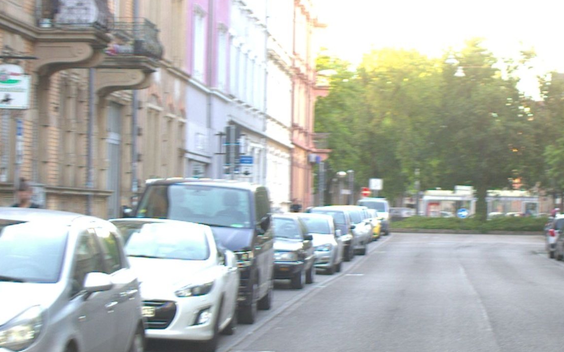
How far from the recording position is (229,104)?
55040mm

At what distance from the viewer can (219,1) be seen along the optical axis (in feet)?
175

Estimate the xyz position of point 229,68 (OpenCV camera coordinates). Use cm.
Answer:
(-166, -341, 5506)

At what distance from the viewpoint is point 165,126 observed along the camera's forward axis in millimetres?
42982

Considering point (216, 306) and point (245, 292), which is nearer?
point (216, 306)

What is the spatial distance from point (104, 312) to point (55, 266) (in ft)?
2.99

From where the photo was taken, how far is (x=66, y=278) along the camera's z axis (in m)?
12.9

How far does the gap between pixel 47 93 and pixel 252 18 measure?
35.0 m

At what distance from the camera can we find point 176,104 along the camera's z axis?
4424cm

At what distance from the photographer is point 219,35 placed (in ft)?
176

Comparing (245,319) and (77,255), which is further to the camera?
(245,319)

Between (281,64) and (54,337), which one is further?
(281,64)

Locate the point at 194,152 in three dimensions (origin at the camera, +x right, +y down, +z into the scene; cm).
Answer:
(-246, -66, 4856)

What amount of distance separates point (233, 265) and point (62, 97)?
1383cm

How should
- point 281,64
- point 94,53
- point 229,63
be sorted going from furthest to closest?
point 281,64
point 229,63
point 94,53

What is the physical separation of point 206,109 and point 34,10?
21.4m

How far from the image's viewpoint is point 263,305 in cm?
2296

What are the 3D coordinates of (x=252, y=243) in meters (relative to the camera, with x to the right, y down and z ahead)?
(-0.39, 0.89, 22.99)

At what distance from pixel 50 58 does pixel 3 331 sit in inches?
809

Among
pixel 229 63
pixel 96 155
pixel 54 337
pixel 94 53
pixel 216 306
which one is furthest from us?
pixel 229 63

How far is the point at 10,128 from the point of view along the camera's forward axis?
2841cm

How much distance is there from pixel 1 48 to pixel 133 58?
9.02 metres

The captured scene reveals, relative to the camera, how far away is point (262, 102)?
64.8 meters
